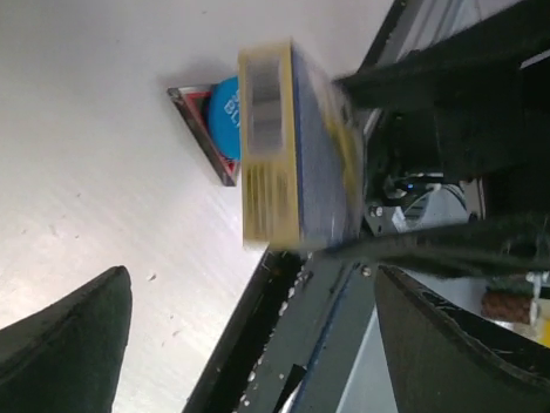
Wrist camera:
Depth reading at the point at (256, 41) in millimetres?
The point at (256, 41) has a depth from the camera of 330 mm.

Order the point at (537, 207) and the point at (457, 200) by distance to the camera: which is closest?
Between the point at (537, 207) and the point at (457, 200), the lens is nearest to the point at (537, 207).

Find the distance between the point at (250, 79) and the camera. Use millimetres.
As far as I can tell, the point at (250, 79) is 165 mm from the camera.

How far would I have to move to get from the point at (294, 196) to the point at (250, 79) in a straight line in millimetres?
A string stretched from the point at (294, 196) to the point at (250, 79) would measure 41 mm.

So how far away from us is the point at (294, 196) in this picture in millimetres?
The estimated depth of the point at (294, 196) from the camera is 158 mm.

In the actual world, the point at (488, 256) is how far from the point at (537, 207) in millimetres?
Going straight from the point at (488, 256) to the point at (537, 207) covers 37 mm.

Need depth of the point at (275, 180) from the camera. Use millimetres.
The distance from the camera to the point at (275, 180) comes out to 160 mm.

